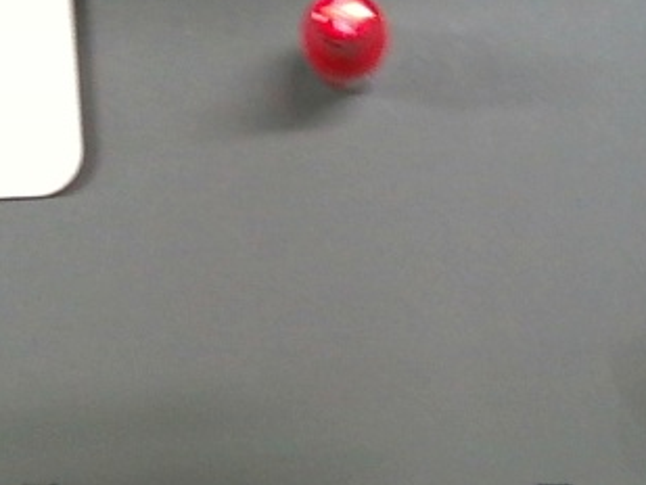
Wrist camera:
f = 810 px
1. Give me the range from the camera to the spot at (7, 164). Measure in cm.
60.6
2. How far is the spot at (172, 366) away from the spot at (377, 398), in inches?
6.2
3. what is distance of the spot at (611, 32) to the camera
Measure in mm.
590
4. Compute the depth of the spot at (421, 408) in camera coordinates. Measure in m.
0.621
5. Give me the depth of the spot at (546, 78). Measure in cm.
59.4
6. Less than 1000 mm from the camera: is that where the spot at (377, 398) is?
Yes.
